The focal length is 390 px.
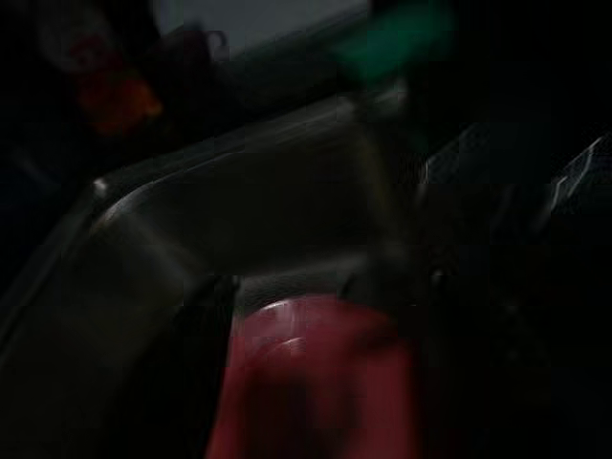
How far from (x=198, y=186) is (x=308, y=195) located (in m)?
0.121

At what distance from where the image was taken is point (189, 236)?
0.455 metres

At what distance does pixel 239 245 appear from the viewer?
473 millimetres

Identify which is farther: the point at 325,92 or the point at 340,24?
the point at 340,24

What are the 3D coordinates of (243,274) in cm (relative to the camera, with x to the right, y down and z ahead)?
(-8.1, 6.0, 49.8)

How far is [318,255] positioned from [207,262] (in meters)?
0.137

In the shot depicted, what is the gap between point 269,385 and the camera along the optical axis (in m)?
0.350

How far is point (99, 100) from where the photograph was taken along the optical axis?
1.467 feet

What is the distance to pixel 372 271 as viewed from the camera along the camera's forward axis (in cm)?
45.7

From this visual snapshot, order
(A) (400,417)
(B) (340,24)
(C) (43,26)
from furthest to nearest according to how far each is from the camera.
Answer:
(B) (340,24)
(C) (43,26)
(A) (400,417)

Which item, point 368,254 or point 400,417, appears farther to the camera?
point 368,254

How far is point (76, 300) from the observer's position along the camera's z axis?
0.358 m

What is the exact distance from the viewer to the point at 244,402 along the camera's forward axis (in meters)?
0.348

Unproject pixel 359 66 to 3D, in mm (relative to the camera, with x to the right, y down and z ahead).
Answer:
(48, -149, 357)

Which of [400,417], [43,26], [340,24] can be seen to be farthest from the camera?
[340,24]

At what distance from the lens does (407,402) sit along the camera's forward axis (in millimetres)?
295

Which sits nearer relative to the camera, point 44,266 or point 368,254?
point 44,266

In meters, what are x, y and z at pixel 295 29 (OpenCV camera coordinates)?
(-0.016, -0.280, 0.546)

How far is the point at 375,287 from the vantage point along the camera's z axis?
1.452 ft

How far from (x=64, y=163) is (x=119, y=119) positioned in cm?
7.9

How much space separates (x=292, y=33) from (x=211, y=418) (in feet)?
1.841

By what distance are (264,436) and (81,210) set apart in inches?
11.47

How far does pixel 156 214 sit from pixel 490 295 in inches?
16.09
